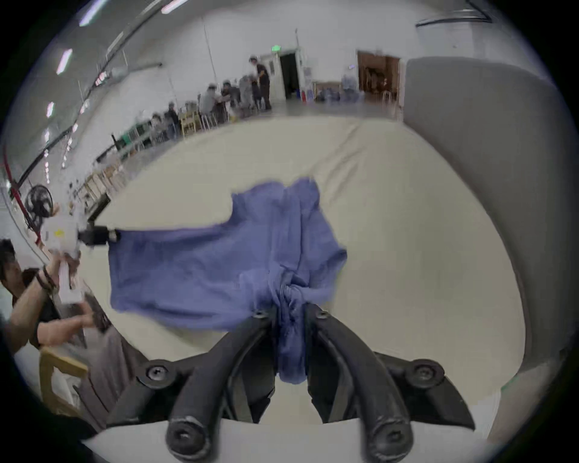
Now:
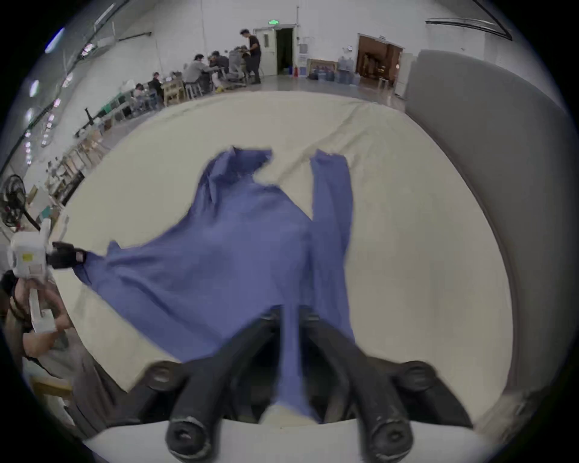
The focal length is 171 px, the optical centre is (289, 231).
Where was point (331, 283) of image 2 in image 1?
[335, 255]
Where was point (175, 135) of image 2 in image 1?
[202, 161]
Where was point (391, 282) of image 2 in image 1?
[385, 254]
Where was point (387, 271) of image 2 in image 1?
[380, 246]
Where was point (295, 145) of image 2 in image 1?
[304, 163]
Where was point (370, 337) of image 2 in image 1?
[369, 295]
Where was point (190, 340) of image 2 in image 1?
[224, 304]
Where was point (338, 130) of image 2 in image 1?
[340, 147]
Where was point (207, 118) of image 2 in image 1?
[229, 146]
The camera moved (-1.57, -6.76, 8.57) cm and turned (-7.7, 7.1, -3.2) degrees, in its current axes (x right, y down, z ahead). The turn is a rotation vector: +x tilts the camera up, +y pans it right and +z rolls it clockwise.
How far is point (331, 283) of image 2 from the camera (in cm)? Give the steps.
In image 1: (335, 255)
Lens distortion: small
With the camera's turn undone = (335, 255) rotated by (7.7, -7.1, 3.2) degrees = (312, 233)
Disparity in y = 233 − 283 = -50 px
Pixels from centre = 233 − 231 = 2 px
Depth = (focal length × move down − pixels from centre × move ahead) / disparity = (171 × (-6.76) − 2 × 8.57) / (-50) = (-1155.96 − 17.14) / (-50) = -1173.1 / (-50) = 23.5 cm
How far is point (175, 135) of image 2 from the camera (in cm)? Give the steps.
In image 1: (202, 161)
Lens distortion: too large to triangulate
Depth by eye ≈ 53.5 cm
